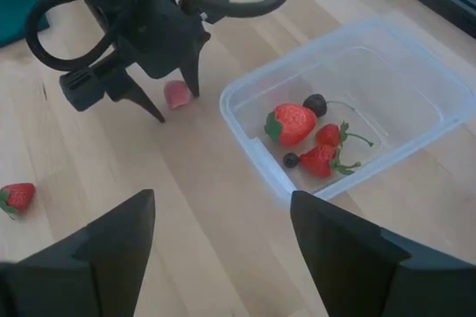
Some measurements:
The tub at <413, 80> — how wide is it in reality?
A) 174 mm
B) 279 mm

A

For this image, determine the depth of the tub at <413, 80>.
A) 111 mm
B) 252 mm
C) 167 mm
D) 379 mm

B

